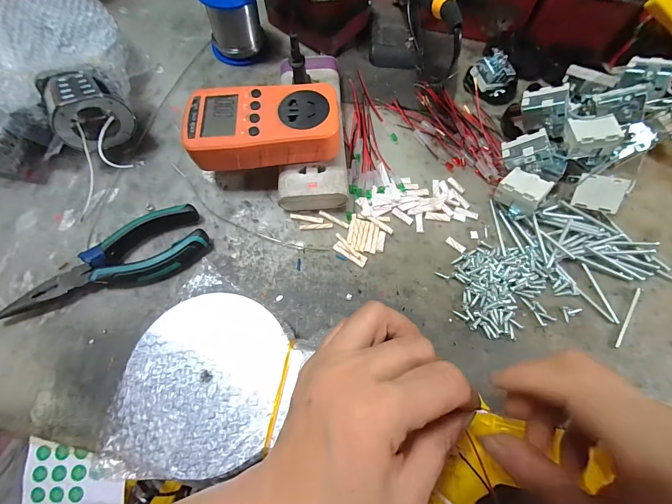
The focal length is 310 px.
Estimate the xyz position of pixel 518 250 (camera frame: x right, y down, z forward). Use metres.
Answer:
(0.166, -0.001, 0.287)

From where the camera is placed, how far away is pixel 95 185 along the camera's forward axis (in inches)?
11.32

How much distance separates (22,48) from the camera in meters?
0.279

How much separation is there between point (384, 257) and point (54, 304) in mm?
271

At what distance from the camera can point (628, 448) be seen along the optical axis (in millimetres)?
117

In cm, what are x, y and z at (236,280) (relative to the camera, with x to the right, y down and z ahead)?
(-8.4, 2.4, 26.6)

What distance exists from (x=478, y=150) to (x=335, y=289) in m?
0.206

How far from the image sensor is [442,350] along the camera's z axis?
252 millimetres

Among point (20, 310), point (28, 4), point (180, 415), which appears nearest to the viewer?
point (180, 415)

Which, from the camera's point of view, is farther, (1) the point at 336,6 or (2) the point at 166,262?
(1) the point at 336,6

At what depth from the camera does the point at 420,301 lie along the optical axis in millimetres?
267

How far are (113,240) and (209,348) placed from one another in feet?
0.412

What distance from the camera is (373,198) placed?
301 millimetres

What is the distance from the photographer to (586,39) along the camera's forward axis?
35.9 cm

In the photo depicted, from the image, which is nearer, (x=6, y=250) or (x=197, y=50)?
(x=6, y=250)

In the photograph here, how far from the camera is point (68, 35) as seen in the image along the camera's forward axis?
0.970ft

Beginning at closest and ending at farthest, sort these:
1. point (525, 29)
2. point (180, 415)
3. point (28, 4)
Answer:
point (180, 415)
point (28, 4)
point (525, 29)

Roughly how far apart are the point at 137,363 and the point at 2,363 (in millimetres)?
110

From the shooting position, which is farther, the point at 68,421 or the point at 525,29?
the point at 525,29

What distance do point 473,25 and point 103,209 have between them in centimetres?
46.5

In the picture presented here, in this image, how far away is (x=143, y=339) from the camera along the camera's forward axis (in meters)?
0.228

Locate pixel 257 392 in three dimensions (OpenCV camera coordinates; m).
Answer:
(-0.053, 0.095, 0.212)

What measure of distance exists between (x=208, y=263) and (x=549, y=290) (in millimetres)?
295
